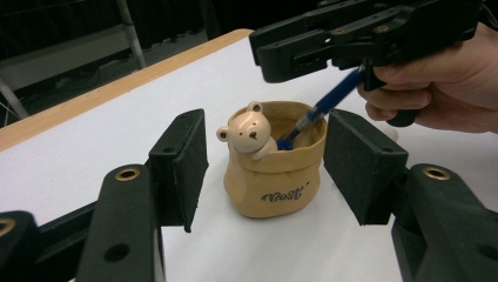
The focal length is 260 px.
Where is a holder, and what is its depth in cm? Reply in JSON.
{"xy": [273, 161], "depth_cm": 18.0}
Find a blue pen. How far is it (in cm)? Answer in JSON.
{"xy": [320, 108], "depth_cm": 19.1}
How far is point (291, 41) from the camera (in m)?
0.147
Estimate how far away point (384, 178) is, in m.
0.079
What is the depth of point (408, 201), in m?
0.072
